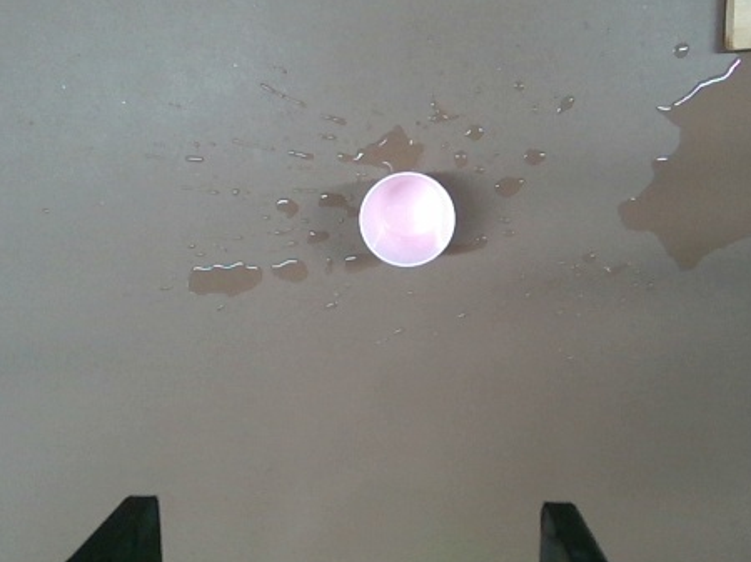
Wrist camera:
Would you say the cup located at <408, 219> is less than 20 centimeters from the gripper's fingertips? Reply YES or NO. NO
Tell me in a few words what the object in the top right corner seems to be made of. Light-coloured wood
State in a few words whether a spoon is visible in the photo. No, no spoon visible
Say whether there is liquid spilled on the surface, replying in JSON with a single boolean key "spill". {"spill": true}
